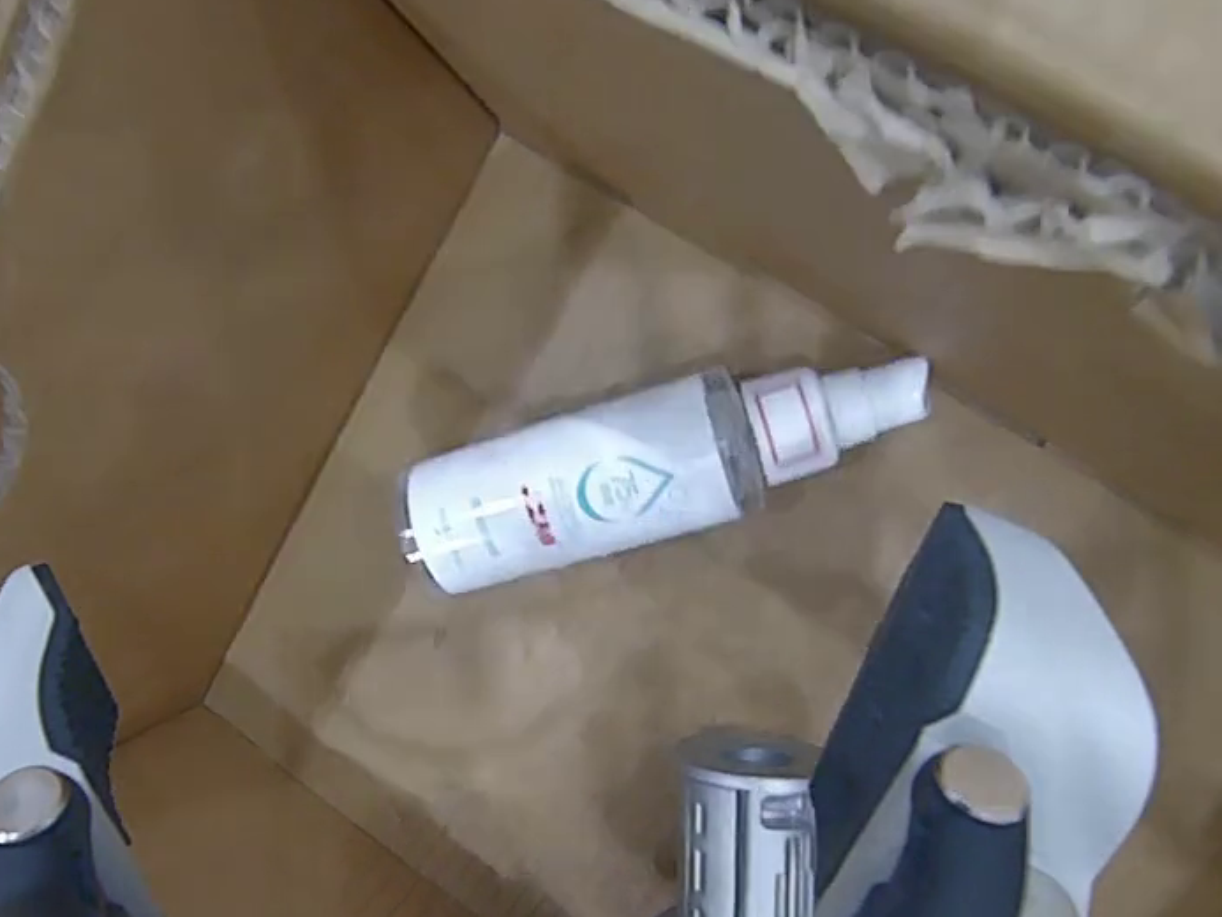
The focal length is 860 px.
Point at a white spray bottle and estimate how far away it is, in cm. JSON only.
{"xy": [633, 482], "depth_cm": 21.1}
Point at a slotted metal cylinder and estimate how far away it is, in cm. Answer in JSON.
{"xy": [739, 875], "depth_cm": 20.7}
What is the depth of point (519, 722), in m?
0.267
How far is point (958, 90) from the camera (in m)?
0.080
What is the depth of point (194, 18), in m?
0.130
